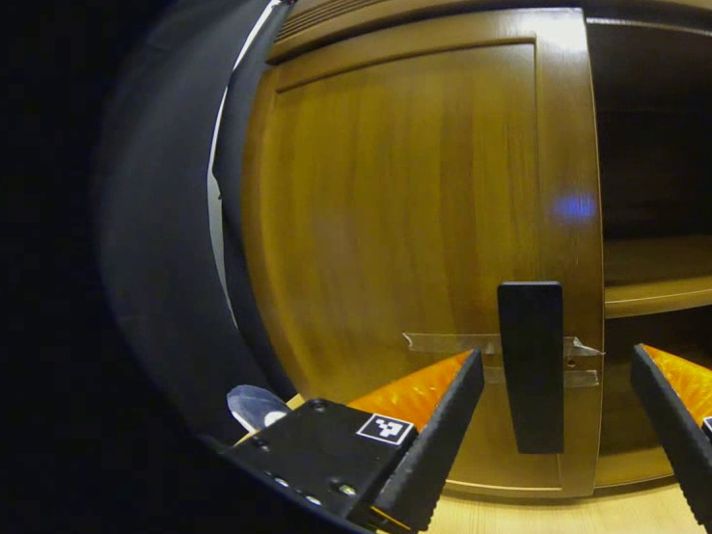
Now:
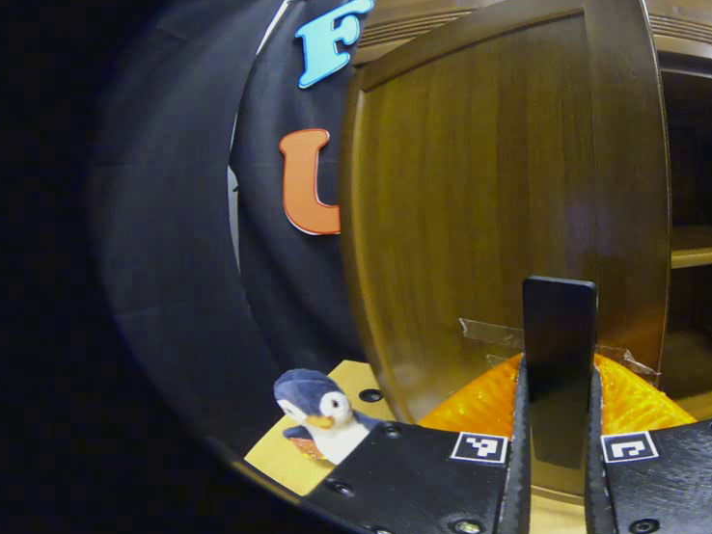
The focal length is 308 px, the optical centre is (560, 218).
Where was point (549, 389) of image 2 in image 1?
moved
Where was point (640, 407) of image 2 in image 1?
on the gripper
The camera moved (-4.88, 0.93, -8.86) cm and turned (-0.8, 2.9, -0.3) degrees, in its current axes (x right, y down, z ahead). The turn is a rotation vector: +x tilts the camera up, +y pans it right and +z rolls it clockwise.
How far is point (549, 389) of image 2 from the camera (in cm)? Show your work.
In image 1: it moved, so can't triangulate
Depth by eye: about 11.2 cm
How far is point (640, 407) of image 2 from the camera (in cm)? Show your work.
In image 1: it moves with the camera, so can't triangulate
Depth by eye: about 8.5 cm
